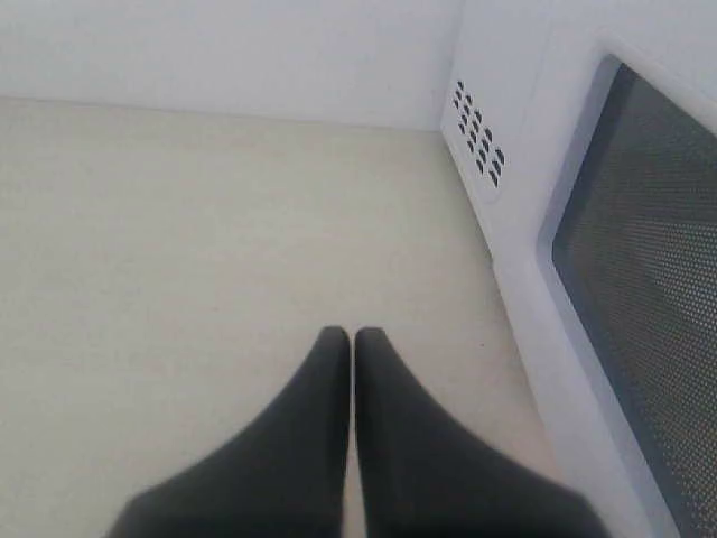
What's the range from the camera to pixel (75, 280)?

40.5 centimetres

What's the length of the vector from pixel (210, 362) to pixel (389, 358)?

27.8 centimetres

How far is pixel (506, 63) from where the picture was taken?

44.6 centimetres

Distance of pixel (713, 19) from the lens?

20.4 centimetres

Of pixel (86, 113) and pixel (210, 362), which lies nearer to the camera?

pixel (210, 362)

